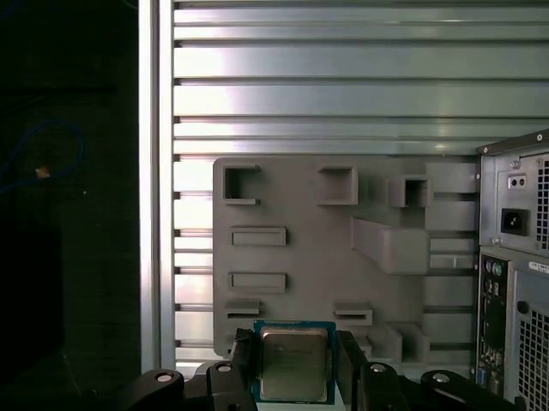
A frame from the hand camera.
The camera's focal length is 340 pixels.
(1) Need depth of pixel [153, 286] from the camera.
Solution: ~36 cm
(2) How far is pixel [105, 146] located from pixel [210, 207]?
Solution: ~103 cm
(3) Pick the farther one: pixel [210, 207] or pixel [105, 146].
Solution: pixel [105, 146]
(4) Tell me the distance from the viewpoint to pixel [151, 187].
Solution: ~36 cm
(5) Report the depth value at pixel [278, 163].
Solution: ~35 cm
(6) Compute the depth of pixel [413, 135] in camera coordinates.
Solution: ~35 cm
